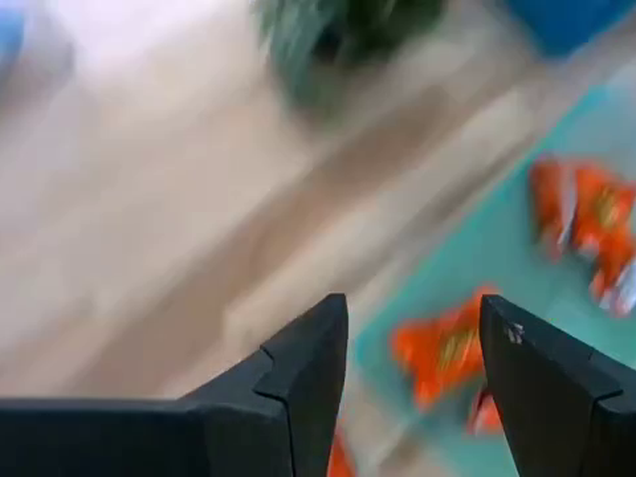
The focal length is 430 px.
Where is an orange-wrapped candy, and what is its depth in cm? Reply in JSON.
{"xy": [436, 350], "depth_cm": 27.4}
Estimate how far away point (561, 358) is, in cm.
7.1
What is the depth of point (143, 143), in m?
0.275
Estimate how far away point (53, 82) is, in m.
0.268
